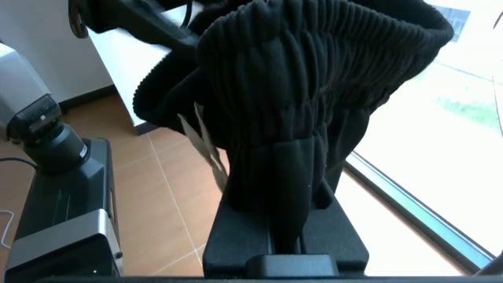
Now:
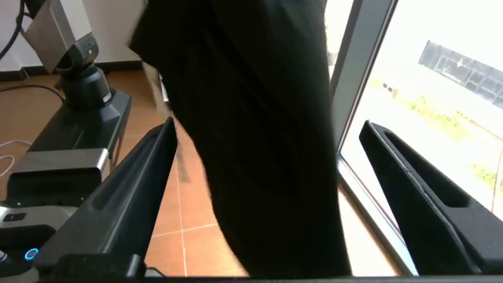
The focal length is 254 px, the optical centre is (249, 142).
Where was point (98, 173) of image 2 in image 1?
[103, 238]
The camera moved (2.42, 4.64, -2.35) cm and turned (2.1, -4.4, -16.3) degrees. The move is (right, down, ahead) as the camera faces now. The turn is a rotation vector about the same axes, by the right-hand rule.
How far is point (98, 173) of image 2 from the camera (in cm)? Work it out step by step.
In image 1: (103, 238)
Lens distortion: small
With the camera's turn undone = (103, 238) rotated by (-2.1, 4.4, 16.3) degrees = (105, 203)
Parallax in y = 203 − 173 = 30 px
Pixels from centre = 203 − 142 = 61 px
Depth = (focal length × move down − pixels from centre × move ahead) / parallax = (254 × 4.64 − 61 × (-2.35)) / 30 = (1178.56 − (-143.35)) / 30 = 1321.91 / 30 = 44.1 cm
